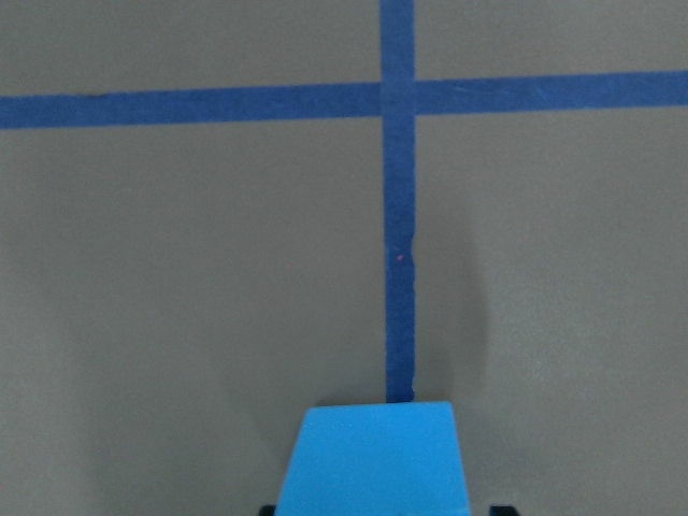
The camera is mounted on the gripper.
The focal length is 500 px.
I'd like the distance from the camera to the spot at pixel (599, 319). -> The depth is 6.4 in.
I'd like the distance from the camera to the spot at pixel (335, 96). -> The depth is 5.9 in.
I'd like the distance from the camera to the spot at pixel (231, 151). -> The depth is 6.1 in.
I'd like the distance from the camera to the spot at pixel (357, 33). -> The depth is 5.7 in.
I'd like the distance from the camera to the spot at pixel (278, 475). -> The depth is 7.1 in.
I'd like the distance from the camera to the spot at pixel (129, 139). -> The depth is 6.1 in.
